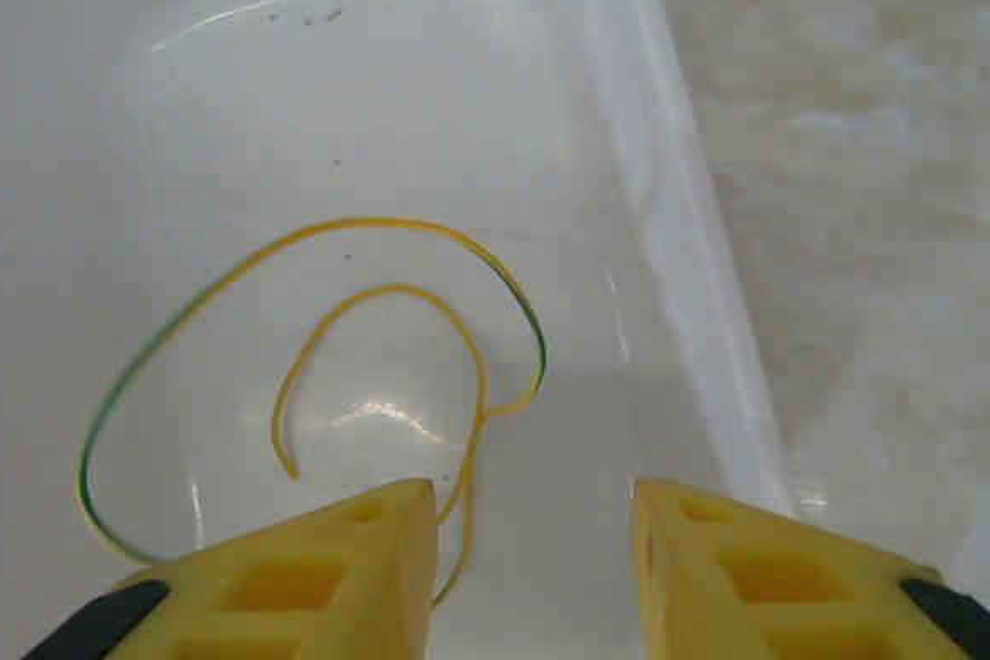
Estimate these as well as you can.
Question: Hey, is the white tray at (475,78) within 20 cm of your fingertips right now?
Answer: Yes.

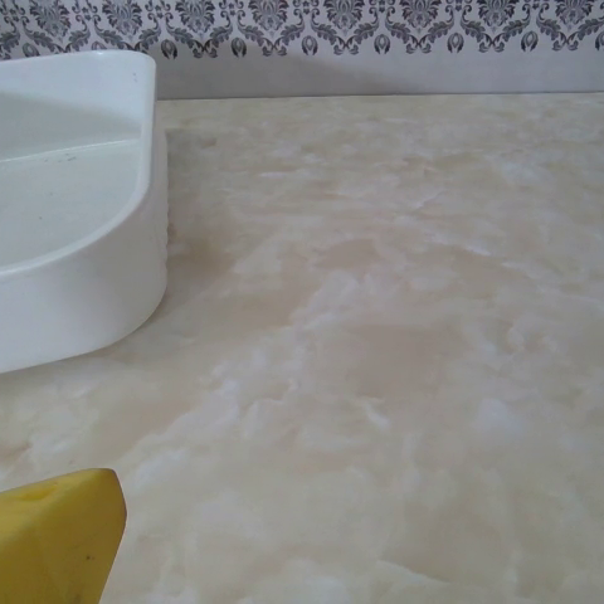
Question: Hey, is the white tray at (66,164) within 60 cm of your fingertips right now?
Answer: Yes.

